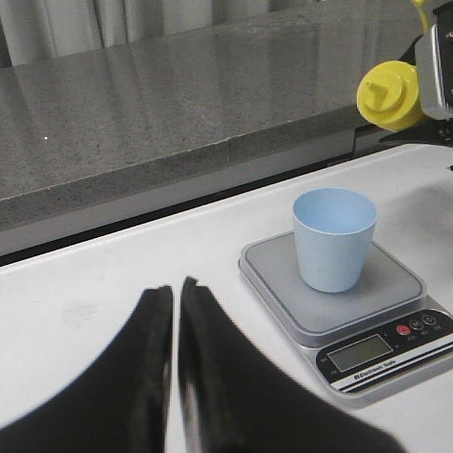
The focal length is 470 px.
**Question:** Suppose another picture is butted against this photo's right edge. Is the cup nearer that shared border than the opposite edge?
**Answer:** yes

**Question:** To centre the scale at <376, 338> in a zoomed-in view, which direction should the view window pan, left or right?
**Answer:** right

**Question:** Sliding the camera sideways to get the cup out of the shot quickest, which way should it move, right or left?
**Answer:** left

**Question:** From the middle of the image, which direction, left or right, should a sideways sweep go so that it reaches the border having never met the scale at <376, 338>?
**Answer:** left

